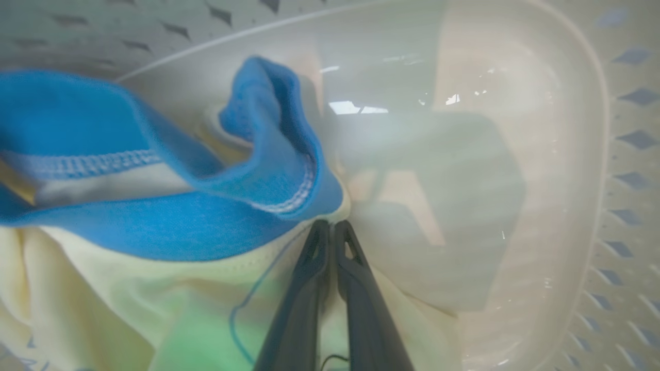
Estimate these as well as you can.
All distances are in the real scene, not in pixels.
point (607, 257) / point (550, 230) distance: 1.2 in
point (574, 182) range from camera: 4.9 in
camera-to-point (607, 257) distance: 4.9 in
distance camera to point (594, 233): 5.0 in
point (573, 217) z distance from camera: 5.1 in
